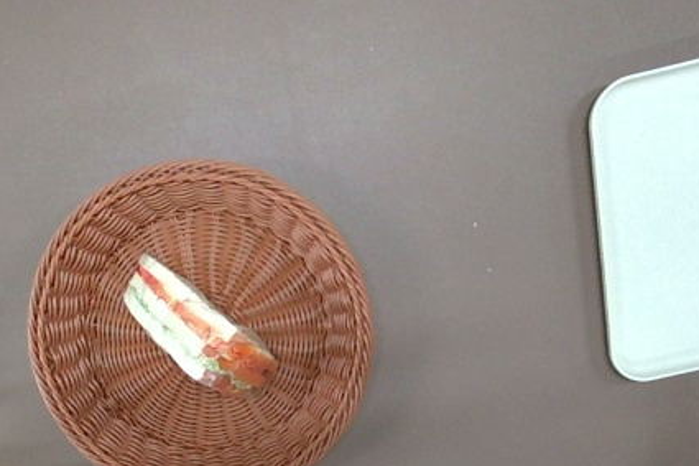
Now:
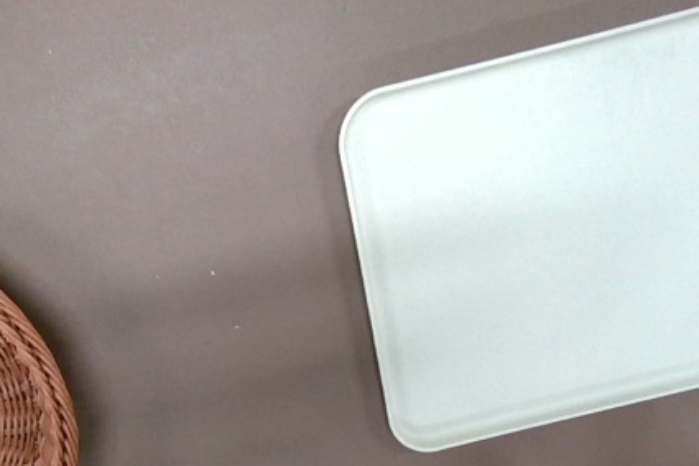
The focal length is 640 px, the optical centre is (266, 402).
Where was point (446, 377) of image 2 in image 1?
[660, 318]
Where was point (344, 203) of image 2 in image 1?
[586, 169]
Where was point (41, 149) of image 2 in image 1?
[355, 122]
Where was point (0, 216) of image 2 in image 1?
[315, 174]
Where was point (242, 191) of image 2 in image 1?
[506, 158]
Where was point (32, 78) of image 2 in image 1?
[355, 68]
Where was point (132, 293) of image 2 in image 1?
[409, 239]
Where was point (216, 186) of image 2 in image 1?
[486, 154]
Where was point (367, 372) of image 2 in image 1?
[592, 312]
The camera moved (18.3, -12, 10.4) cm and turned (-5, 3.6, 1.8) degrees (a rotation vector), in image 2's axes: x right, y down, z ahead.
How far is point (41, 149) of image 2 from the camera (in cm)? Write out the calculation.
In image 1: (355, 122)
Lens distortion: small
With the camera's turn undone = (355, 122) rotated by (5, -3.6, -1.8) degrees = (307, 53)
Parallax in x = 307 − 41 = 266 px
Pixels from centre = 307 − 266 = 41 px
Depth = (focal length × move right − pixels from centre × move ahead) / parallax = (640 × 18.3 − 41 × 10.4) / 266 = (11712 − 426.4) / 266 = 11285.6 / 266 = 42.4 cm
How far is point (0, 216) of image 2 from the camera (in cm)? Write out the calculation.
In image 1: (315, 174)
Lens distortion: small
With the camera's turn undone = (315, 174) rotated by (5, -3.6, -1.8) degrees = (267, 109)
Parallax in x = 267 − 0 = 267 px
Pixels from centre = 267 − 266 = 1 px
Depth = (focal length × move right − pixels from centre × move ahead) / parallax = (640 × 18.3 − 1 × 10.4) / 267 = (11712 − 10.4) / 267 = 11701.6 / 267 = 43.8 cm
